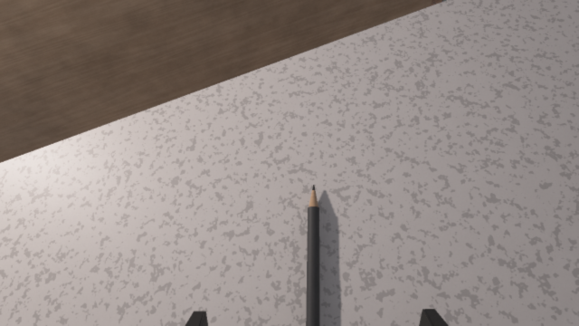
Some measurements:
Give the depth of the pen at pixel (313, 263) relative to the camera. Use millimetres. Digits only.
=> 171
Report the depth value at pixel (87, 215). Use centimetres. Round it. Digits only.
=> 21
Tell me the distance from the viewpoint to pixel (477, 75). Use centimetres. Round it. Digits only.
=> 22
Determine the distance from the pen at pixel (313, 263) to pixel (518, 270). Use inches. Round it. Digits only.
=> 4
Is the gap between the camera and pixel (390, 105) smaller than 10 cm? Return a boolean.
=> False
